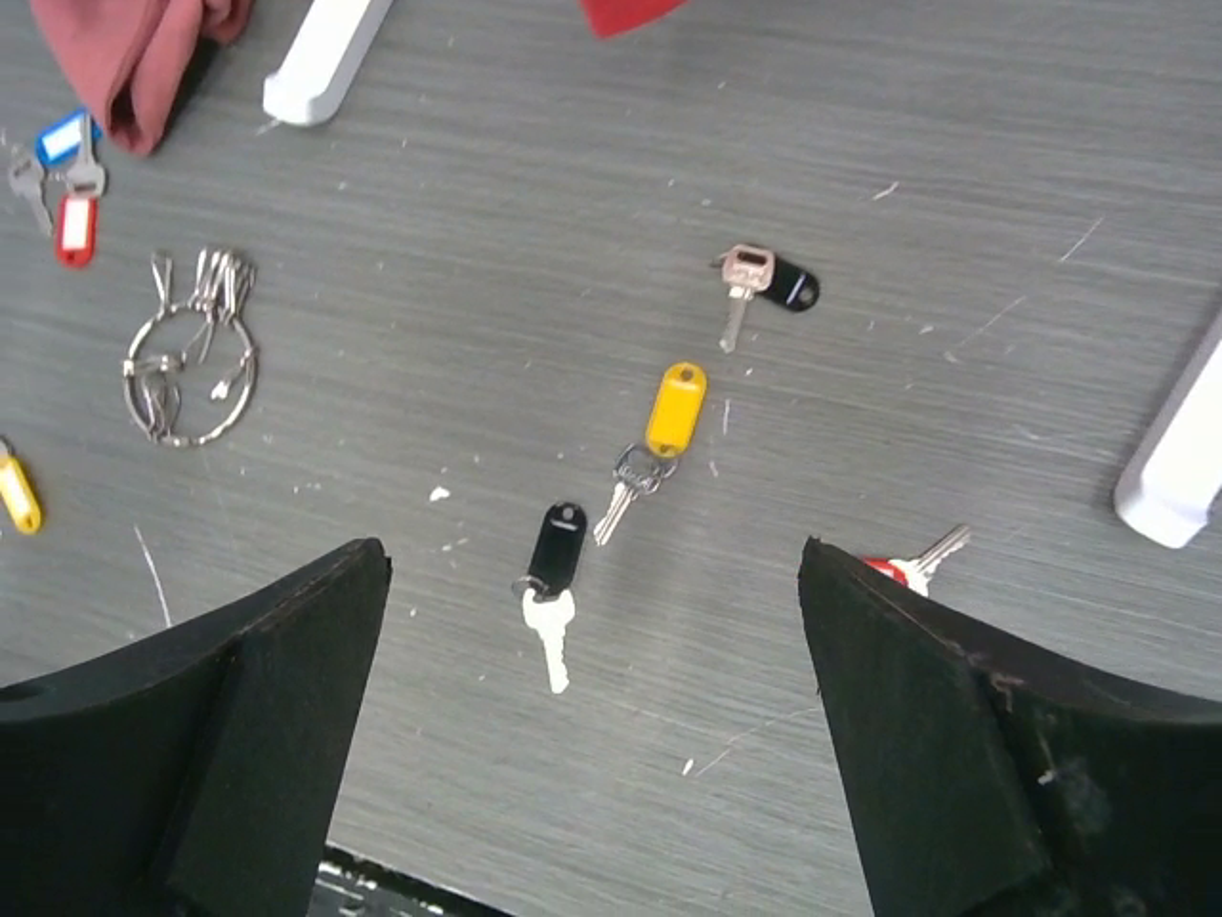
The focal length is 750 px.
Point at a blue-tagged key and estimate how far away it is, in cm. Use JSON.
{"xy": [58, 144], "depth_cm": 45.1}
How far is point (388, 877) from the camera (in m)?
0.38
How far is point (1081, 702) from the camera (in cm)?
6.9
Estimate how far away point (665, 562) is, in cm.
37.1
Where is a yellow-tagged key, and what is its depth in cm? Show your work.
Pixel: (680, 392)
Edge pixels: (663, 457), (689, 363)
Span in pixels = √((689 - 663)² + (457 - 363)²) = 98 px
True span ≈ 4.9 cm
Depth = focal length × true span / span in pixels = 750 × 4.9 / 98 = 37.5 cm
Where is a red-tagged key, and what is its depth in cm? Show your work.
Pixel: (79, 211)
Edge pixels: (73, 268), (78, 196)
Span in pixels = √((78 - 73)² + (268 - 196)²) = 72 px
True span ≈ 4.4 cm
Depth = focal length × true span / span in pixels = 750 × 4.4 / 72 = 45.8 cm
